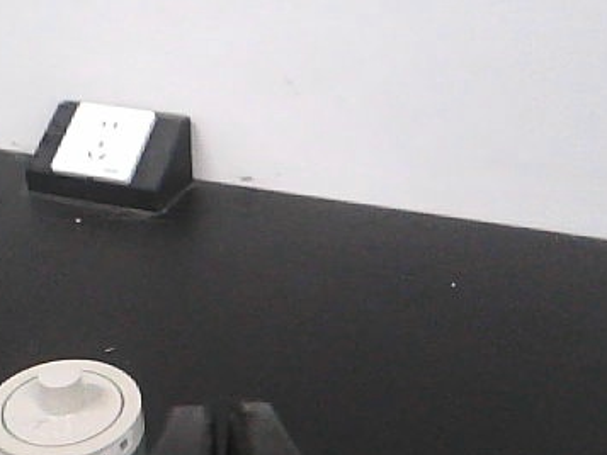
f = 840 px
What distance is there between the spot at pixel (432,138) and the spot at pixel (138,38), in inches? 11.9 inches
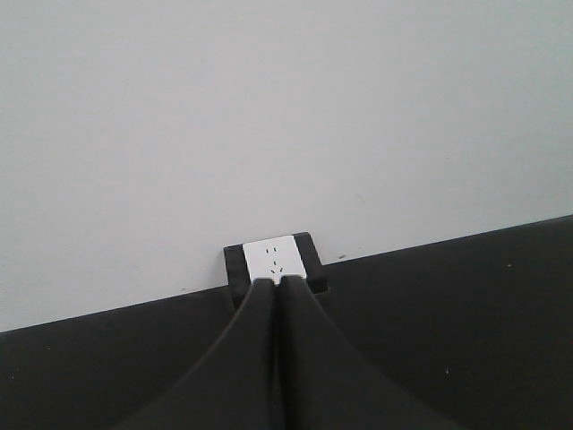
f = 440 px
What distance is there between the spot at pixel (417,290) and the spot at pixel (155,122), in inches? 18.1 inches
